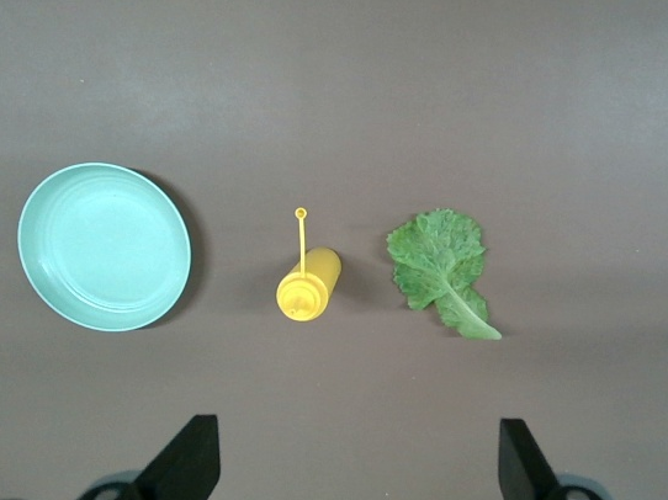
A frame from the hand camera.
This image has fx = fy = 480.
[INFO] the yellow squeeze bottle L-R distance from jaws: 7cm left.
[INFO] offset from gripper axis to the green lettuce leaf: 6cm right, 2cm up.
[INFO] the yellow squeeze bottle z-depth: 43cm.
[INFO] the green lettuce leaf along-axis offset from fingertips: 40cm.
